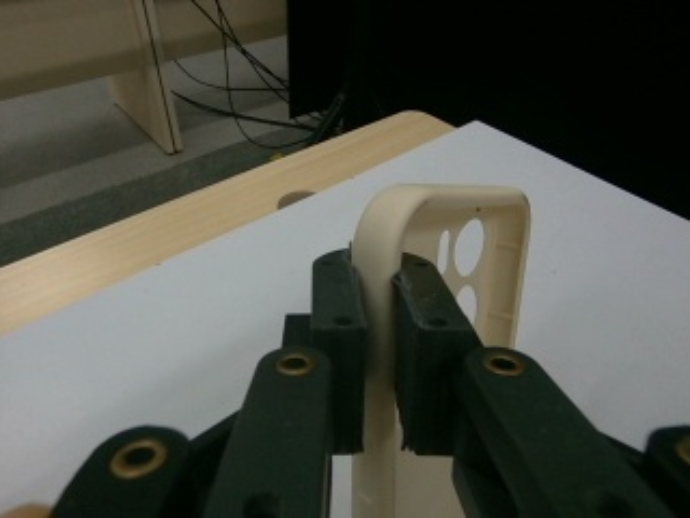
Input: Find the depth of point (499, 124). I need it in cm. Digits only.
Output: 114.2
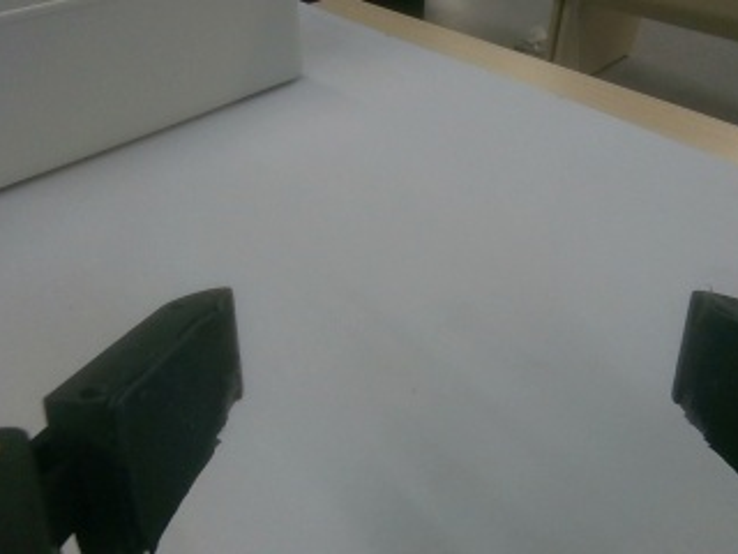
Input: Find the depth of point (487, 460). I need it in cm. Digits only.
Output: 18.6
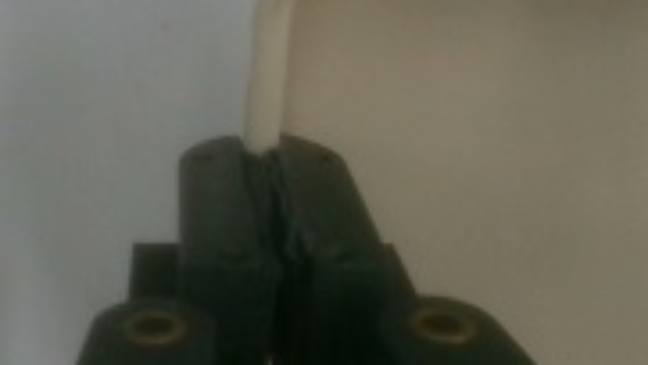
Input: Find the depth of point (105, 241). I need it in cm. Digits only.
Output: 16.6
